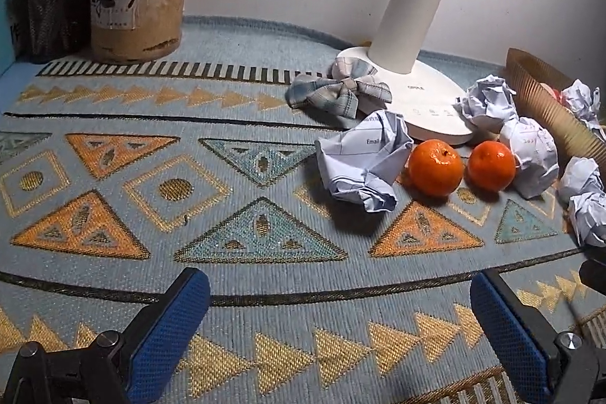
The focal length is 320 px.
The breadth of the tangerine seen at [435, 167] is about 0.04 m.
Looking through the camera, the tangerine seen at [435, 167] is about 0.20 m away.
